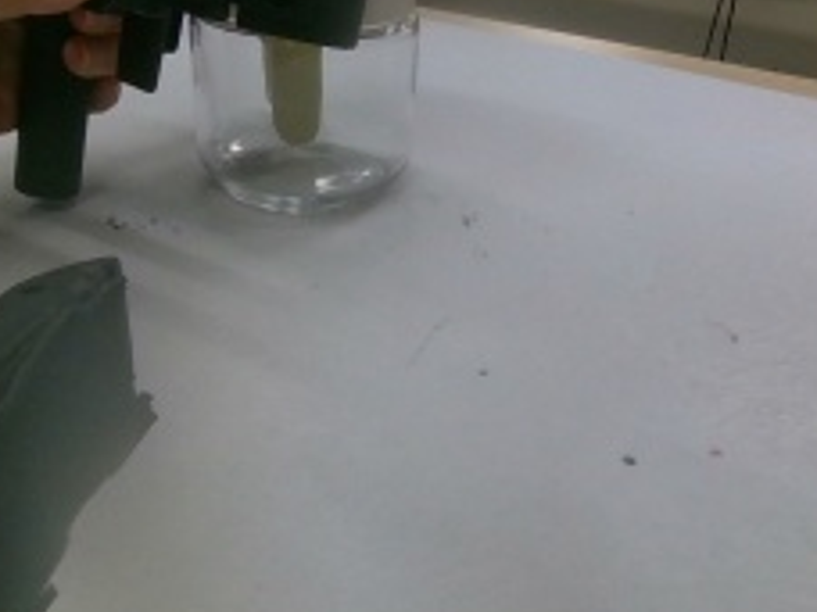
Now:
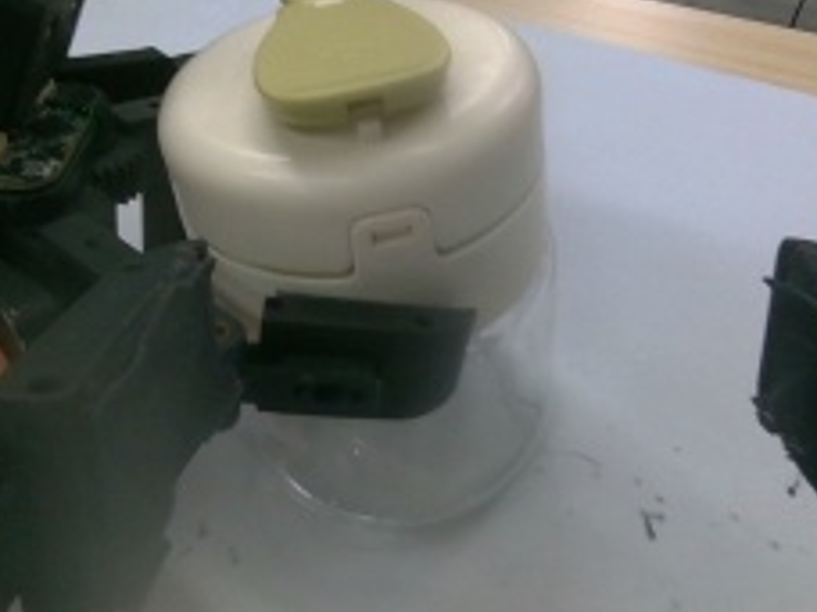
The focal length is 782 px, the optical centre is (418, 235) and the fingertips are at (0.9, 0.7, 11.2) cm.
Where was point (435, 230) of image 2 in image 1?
out of view
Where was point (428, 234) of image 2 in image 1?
out of view
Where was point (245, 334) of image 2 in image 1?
out of view
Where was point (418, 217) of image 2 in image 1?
out of view
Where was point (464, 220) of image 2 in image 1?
out of view
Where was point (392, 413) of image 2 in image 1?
[317, 28]
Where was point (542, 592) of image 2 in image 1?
[389, 244]
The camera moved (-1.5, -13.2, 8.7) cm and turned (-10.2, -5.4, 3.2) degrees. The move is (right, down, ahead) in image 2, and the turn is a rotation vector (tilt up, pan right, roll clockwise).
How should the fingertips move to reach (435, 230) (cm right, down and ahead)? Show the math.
In image 1: out of view, so can't triangulate
Depth by eye ≈ 13.6 cm
Right of the camera = (x − centre x) × depth ÷ focal length = (435 − 418) × 13.6 ÷ 782 = 0.3 cm
Down from the camera = (y − centre y) × depth ÷ focal length = (230 − 235) × 13.6 ÷ 782 = -0.1 cm
Offset = (right, down, depth) − fingertips = (0.3, -0.1, 13.6) − (0.9, 0.7, 11.2) = (-0.6, -0.8, 2.4) cm
Between the fingers? no
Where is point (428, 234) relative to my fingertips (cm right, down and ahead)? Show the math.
In image 1: out of view, so can't triangulate
Depth by eye ≈ 13.6 cm
Right of the camera = (x − centre x) × depth ÷ focal length = (428 − 418) × 13.6 ÷ 782 = 0.2 cm
Down from the camera = (y − centre y) × depth ÷ focal length = (234 − 235) × 13.6 ÷ 782 = 0.0 cm
Offset = (right, down, depth) − fingertips = (0.2, 0.0, 13.6) − (0.9, 0.7, 11.2) = (-0.7, -0.7, 2.4) cm
Between the fingers? no
